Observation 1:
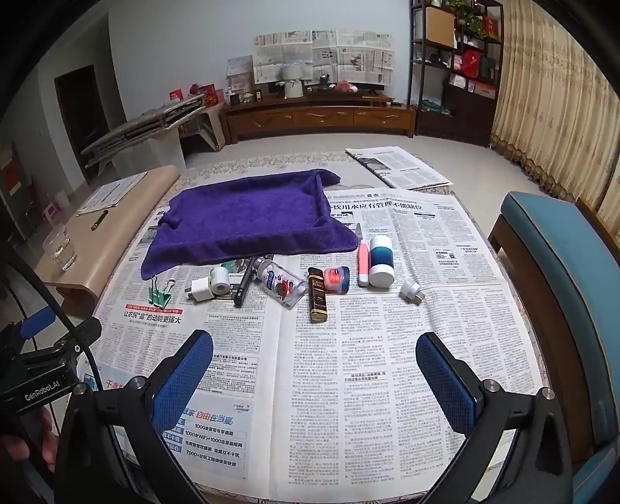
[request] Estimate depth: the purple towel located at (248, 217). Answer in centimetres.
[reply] 45.4 centimeters
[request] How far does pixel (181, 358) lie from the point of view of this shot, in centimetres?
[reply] 7.6 centimeters
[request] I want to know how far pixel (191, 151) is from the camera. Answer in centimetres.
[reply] 203.5 centimeters
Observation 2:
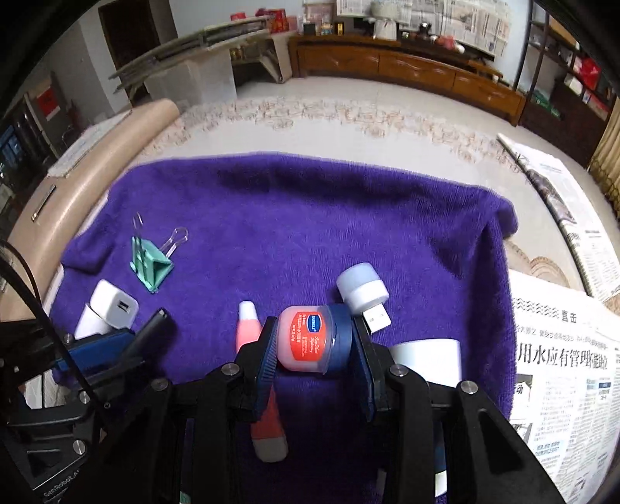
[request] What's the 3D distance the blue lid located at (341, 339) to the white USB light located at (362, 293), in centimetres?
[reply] 2.6 centimeters
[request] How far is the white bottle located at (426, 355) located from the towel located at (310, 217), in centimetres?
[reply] 11.9 centimeters
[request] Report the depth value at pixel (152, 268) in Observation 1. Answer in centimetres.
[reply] 37.1 centimeters
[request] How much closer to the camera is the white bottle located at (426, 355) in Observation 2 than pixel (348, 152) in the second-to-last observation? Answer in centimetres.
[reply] 56.8 centimeters
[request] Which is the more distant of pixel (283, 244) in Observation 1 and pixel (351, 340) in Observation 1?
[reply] pixel (283, 244) in Observation 1
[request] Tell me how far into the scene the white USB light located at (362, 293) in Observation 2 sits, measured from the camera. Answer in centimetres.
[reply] 11.6 centimeters
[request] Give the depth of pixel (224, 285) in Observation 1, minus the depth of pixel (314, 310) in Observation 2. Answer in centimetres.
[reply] 21.2 centimeters
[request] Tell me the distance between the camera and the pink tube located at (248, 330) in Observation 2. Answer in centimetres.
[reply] 12.0 centimeters
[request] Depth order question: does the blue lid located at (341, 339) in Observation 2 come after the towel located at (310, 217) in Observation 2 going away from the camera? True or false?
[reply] false
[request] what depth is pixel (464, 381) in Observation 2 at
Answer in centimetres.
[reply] 6.5 centimeters
